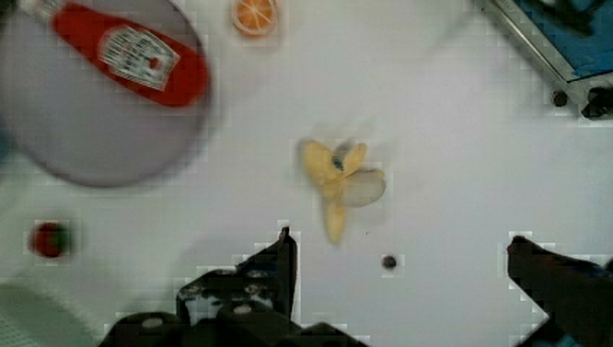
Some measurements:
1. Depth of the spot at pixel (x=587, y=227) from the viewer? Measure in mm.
527 mm.
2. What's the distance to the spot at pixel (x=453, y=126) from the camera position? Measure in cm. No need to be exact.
54 cm.
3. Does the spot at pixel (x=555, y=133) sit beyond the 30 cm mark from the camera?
Yep.
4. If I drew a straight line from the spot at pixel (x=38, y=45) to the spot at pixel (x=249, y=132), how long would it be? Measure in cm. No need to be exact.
24 cm.
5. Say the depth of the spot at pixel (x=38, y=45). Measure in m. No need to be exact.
0.48 m.
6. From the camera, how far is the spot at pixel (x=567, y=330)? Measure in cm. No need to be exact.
13 cm.
